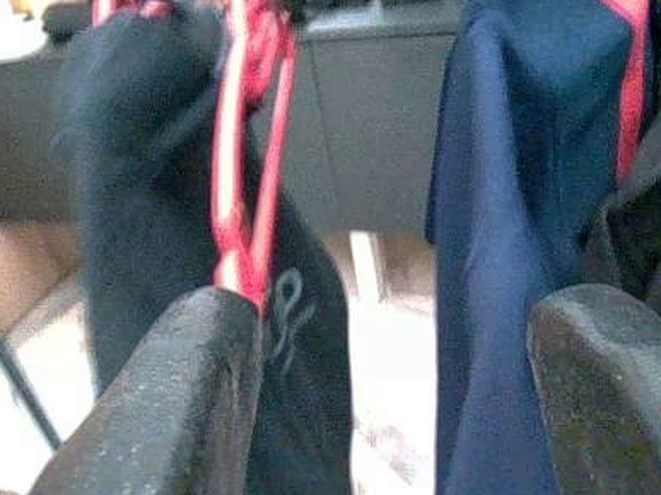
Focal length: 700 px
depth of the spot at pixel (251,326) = 3.4 inches
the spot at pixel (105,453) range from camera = 2.4 inches
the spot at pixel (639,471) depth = 2.6 inches
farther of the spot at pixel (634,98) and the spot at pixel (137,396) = the spot at pixel (634,98)
